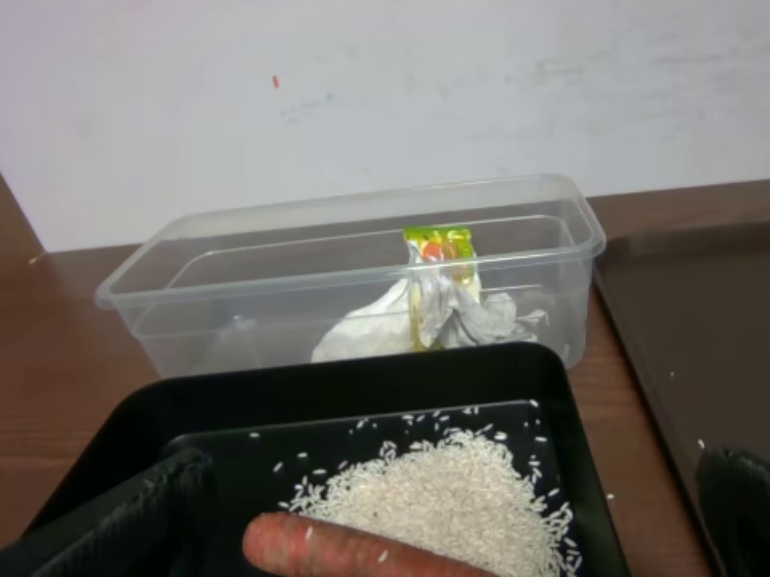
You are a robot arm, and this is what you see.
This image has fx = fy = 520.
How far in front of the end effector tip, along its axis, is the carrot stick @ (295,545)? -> 3.7 inches
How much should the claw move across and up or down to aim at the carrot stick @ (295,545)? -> Left 2.9 inches and down 5.6 inches
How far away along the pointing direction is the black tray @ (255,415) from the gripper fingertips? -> 7.8 inches
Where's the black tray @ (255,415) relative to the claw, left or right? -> Left
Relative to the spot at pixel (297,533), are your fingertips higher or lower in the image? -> Higher
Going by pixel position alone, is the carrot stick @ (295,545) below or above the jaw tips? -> Below
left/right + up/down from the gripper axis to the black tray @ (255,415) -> Left 5.1 inches and down 5.9 inches
